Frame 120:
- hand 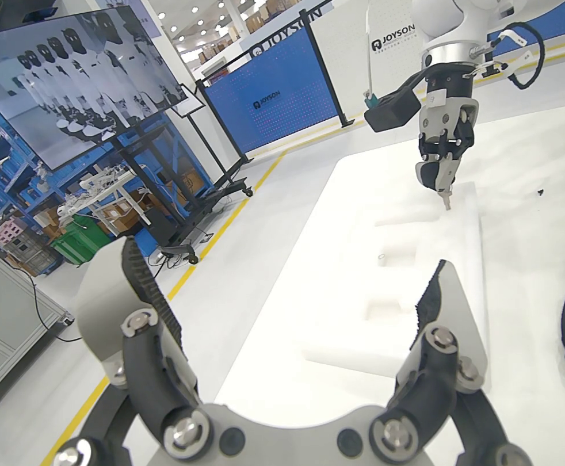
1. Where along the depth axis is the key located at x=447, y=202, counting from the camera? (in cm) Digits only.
40.0
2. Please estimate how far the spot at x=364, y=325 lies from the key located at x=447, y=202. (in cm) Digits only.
23.4
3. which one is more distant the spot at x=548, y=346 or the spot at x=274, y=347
spot at x=274, y=347
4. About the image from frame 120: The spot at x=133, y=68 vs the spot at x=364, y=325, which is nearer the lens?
spot at x=364, y=325
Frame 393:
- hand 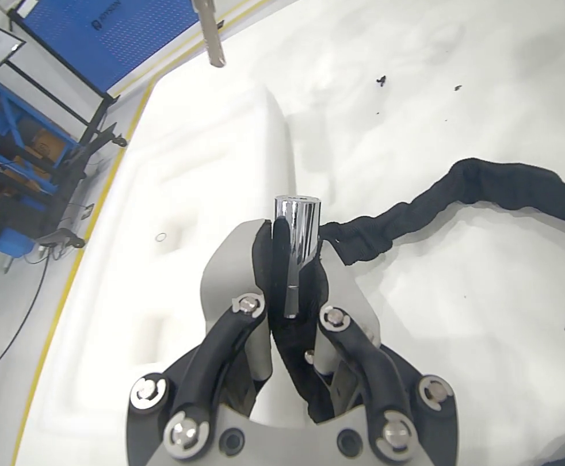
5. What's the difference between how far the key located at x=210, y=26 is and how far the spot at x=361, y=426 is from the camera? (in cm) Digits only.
7.4
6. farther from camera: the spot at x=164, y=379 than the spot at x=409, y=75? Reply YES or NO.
NO
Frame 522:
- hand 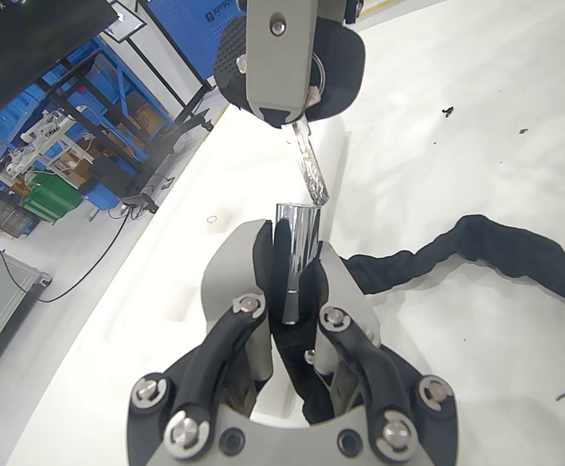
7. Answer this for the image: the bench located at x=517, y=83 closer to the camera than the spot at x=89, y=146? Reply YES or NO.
YES
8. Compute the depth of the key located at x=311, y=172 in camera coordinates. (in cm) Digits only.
11.2
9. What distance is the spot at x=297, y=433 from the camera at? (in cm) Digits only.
5.8
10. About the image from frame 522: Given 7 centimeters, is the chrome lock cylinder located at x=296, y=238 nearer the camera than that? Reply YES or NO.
NO
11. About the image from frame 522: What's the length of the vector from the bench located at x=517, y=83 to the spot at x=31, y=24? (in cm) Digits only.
269.6
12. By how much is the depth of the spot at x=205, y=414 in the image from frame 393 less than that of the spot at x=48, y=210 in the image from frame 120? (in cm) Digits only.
411.1
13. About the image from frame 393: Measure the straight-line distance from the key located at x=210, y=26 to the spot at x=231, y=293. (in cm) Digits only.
12.6
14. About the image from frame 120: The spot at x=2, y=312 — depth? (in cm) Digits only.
209.4
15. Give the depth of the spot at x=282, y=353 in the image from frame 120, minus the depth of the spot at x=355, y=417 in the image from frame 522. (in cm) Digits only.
31.0
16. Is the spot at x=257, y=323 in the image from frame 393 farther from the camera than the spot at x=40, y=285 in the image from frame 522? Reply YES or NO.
NO
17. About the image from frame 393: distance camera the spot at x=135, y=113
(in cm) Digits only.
264.2
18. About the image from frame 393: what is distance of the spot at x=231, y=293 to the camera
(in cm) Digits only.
8.9
